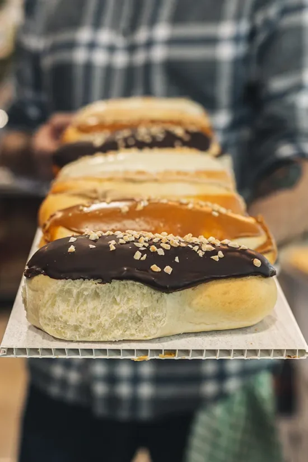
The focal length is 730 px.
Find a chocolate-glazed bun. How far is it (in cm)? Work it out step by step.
Position in the image: (144, 287)
Edge pixels: (23, 291), (274, 284)
Apparent size = sqrt((274 - 23)**2 + (291 - 284)**2) = 251 px
Physical size ~ 14.8 cm
Distance = focal length * physical size / apparent size = 730 * 14.8 / 251 = 43.0 cm
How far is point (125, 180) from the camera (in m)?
0.508
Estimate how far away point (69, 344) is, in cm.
42.5
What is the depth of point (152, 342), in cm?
43.2
